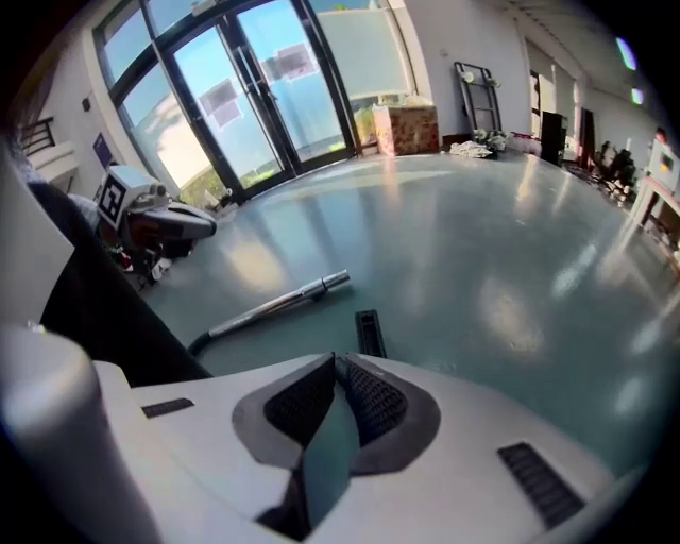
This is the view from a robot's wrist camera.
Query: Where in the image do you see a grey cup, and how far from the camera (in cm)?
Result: I can't answer that: there isn't a grey cup in the photo.
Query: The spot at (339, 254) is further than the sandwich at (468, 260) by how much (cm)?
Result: I can't find the sandwich in this picture.
